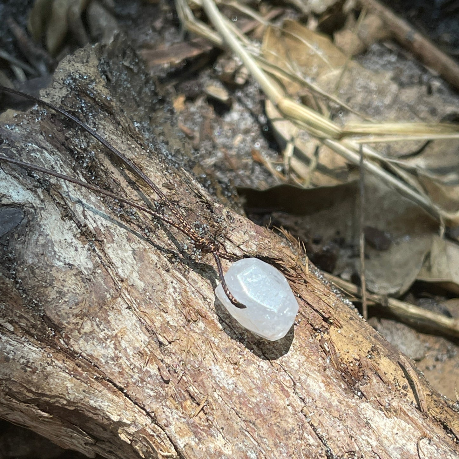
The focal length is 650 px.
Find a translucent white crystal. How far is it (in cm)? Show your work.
Location: (260, 298)
Edges: (232, 263), (286, 333)
Apparent size = √((286 − 232)² + (333 − 263)²) = 88 px
Physical size ≈ 1.8 cm
Depth = focal length × physical size / apparent size = 650 × 1.8 / 88 = 13.3 cm
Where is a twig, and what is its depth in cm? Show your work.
Location: (363, 236)
Edges: (361, 148), (366, 319)
Apparent size = √((366 − 361)² + (319 − 148)²) = 171 px
Physical size ≈ 4.4 cm
Depth = focal length × physical size / apparent size = 650 × 4.4 / 171 = 16.7 cm
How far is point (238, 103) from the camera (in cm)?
21.1
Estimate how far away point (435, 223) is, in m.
0.181
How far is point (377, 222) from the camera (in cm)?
18.3
